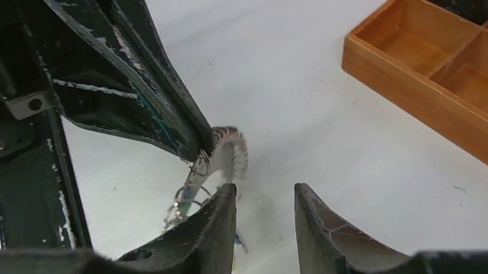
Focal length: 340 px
Would the hand remain short of the wooden tray at <474, 81> following a 400 millimetres forward move along its axis?
A: Yes
B: No
B
Is the wooden tray at <474, 81> left or right of the robot hand?
A: left
B: right
B
